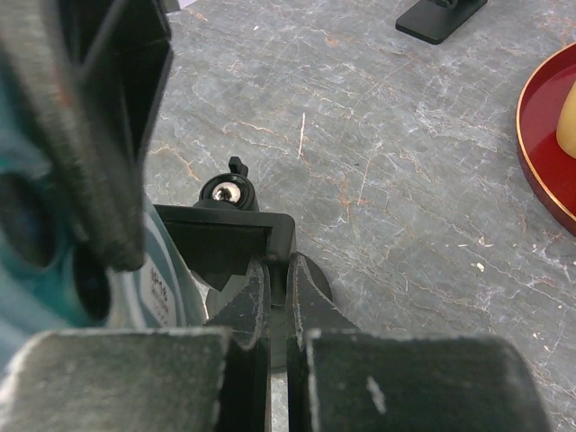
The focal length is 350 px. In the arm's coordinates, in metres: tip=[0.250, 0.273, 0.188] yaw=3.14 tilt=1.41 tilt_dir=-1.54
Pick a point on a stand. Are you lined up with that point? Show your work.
Stand: pixel (225, 243)
Spot straight below the gripper: (281, 265)
Gap right in the image ≈ -0.022 m
Gap up in the image ≈ 0.007 m
Image right, in the arm's axes = (cos(yaw), sin(yaw)) = (cos(3.14), sin(3.14)) = (-1.000, 0.002)
Image up, in the arm's axes = (-sin(yaw), cos(yaw)) = (-0.002, -1.000)
Move = gap right · image right + gap up · image up = -0.022 · (-1.000, 0.002) + 0.007 · (-0.002, -1.000) = (0.022, -0.007) m
Goal = tip + move = (0.250, 0.273) + (0.022, -0.007) = (0.272, 0.266) m
Distance to move = √(0.022² + (-0.007)²) = 0.023 m
Lined up (within 0.02 m)? 0.023 ≥ 0.02, so no
